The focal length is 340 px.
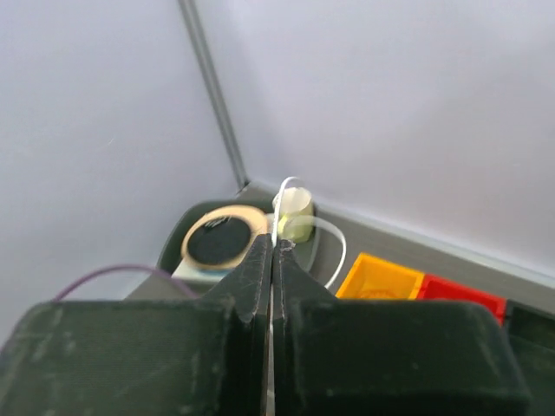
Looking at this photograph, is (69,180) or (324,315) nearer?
(324,315)

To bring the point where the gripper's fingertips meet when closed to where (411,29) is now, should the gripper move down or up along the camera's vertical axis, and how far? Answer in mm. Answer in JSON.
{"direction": "up", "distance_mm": 293}

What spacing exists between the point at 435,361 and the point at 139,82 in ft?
2.646

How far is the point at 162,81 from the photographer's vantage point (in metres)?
0.760

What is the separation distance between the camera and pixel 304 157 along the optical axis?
84.6cm

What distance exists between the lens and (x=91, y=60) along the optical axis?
24.95 inches

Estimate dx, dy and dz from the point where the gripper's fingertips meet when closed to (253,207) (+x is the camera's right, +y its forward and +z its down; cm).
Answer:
(-6.0, 69.5, -1.8)

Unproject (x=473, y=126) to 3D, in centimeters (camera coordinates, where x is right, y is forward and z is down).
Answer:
(32.0, 55.2, -13.2)

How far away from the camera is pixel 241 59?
0.770m

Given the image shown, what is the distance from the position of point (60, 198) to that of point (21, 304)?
225 millimetres

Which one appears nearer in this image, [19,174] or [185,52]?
[19,174]

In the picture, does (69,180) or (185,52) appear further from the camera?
(185,52)

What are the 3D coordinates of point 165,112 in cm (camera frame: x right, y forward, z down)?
(-26.5, 78.8, -22.2)

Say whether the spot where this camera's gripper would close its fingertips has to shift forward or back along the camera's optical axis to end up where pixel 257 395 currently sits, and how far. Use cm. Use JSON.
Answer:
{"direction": "back", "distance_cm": 7.7}

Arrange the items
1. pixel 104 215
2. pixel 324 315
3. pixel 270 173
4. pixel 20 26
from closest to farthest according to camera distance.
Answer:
pixel 324 315
pixel 20 26
pixel 104 215
pixel 270 173

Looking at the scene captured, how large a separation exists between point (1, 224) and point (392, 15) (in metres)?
0.752

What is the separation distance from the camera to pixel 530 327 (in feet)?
1.697

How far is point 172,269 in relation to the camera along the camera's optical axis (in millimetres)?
763

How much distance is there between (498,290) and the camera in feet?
2.020

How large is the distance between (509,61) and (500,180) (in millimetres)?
202

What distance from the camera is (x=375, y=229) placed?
790mm

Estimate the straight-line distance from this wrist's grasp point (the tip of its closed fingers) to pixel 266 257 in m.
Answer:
0.034

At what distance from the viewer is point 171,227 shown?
35.54 inches

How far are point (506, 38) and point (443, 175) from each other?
0.250 metres

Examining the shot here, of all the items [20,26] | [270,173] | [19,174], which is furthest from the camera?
[270,173]

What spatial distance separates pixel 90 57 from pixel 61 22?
0.223 ft

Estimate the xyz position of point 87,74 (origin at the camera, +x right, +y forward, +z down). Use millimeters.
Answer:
(-363, 636, -251)
